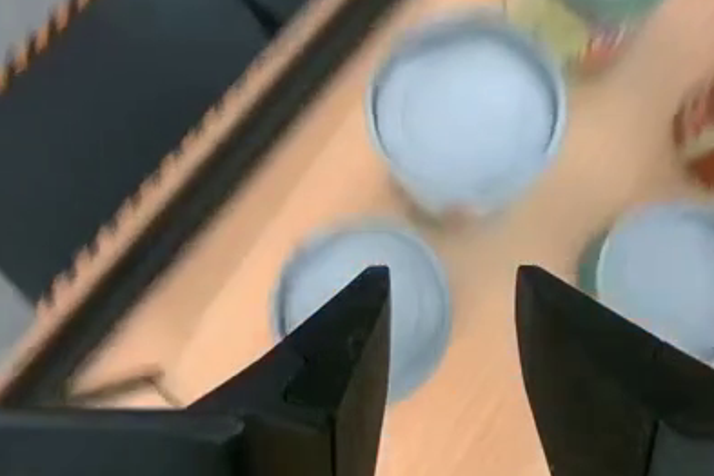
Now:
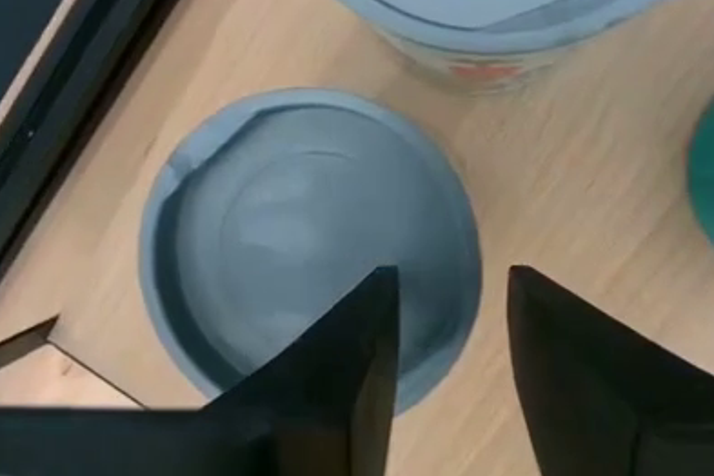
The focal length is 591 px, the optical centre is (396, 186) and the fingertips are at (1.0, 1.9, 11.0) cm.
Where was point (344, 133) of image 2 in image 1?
[385, 247]
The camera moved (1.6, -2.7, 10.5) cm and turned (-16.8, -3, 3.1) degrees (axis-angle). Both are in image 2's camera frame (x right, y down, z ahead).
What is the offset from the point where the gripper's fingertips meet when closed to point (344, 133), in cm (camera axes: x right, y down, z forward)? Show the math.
Same point in image 1: (385, 247)
Lens distortion: small
With the camera's turn undone = (385, 247) rotated by (16.8, 3, -3.1) degrees = (415, 72)
Disparity in x = 415 - 344 = 71 px
Pixels from centre = 415 - 396 = 19 px
Depth = (focal length × move right - pixels from centre × move ahead) / disparity = (591 × 1.6 - 19 × 10.5) / 71 = (945.6 - 199.5) / 71 = 746.1 / 71 = 10.5 cm
Right of the camera = (x - centre x) × depth / focal length = (344 - 396) × 10.5 / 591 = -0.9 cm
Down from the camera = (y - centre y) × depth / focal length = (133 - 186) × 10.5 / 591 = -0.9 cm
From the fingertips = (right, down, depth) - fingertips = (-0.9, -0.9, 10.5) - (1.0, 1.9, 11.0) = (-1.9, -2.8, -0.5) cm
Between the fingers? no
